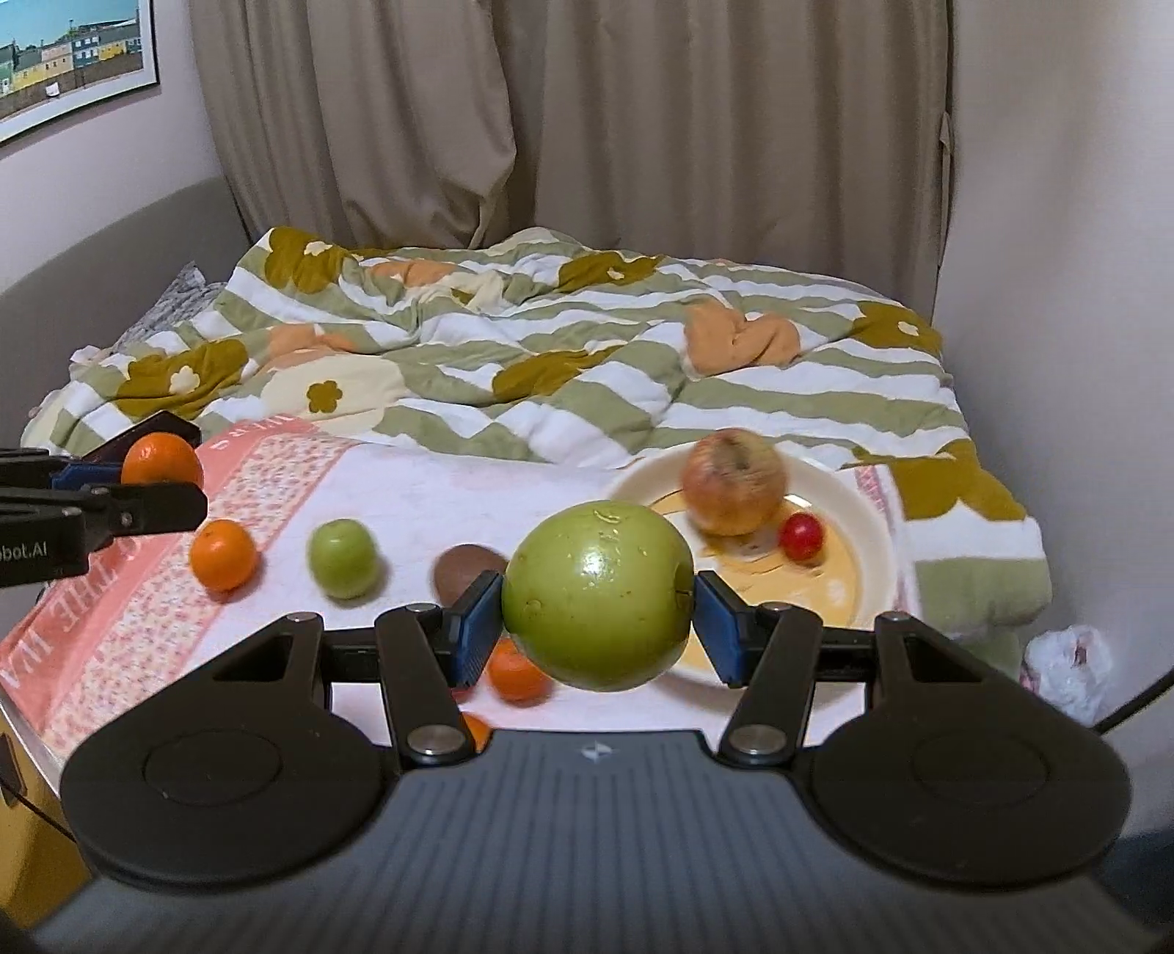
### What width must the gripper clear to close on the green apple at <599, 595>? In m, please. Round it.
0.04 m

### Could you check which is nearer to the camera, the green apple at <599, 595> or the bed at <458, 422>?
The green apple

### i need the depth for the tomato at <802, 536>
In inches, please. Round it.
13 in

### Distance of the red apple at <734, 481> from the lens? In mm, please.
329 mm

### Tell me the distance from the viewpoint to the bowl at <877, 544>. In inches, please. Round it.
13 in

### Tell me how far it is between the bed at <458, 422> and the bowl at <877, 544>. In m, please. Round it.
0.64 m

